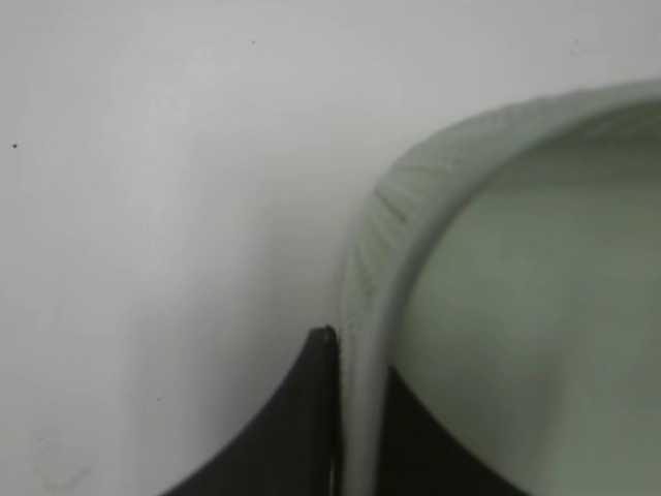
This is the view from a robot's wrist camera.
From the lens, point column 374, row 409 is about 0.084 meters away.
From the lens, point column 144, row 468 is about 0.175 meters away.
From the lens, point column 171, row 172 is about 0.169 meters away.
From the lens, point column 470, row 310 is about 0.166 meters away.
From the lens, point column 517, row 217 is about 0.166 meters away.
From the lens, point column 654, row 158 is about 0.169 meters away.
